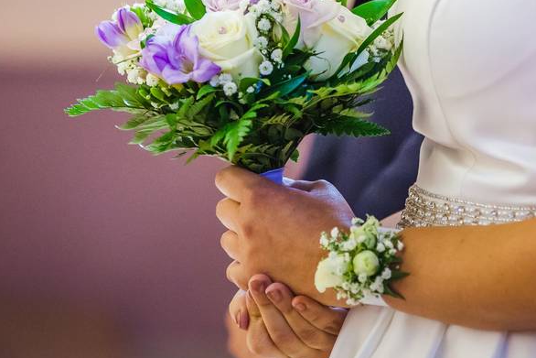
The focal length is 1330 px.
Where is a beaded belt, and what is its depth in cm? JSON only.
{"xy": [503, 212], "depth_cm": 104.0}
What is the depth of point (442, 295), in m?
0.99
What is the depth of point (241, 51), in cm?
102.2
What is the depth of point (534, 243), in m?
0.94
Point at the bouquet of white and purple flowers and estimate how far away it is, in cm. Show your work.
Position in the image: (247, 65)
Edges: (69, 109), (401, 46)
Size in the image = √((401 − 69)² + (109 − 46)²) = 338 px
True size ≈ 26.8 cm
Depth = focal length × true size / size in the image = 1330 × 26.8 / 338 = 105.5 cm
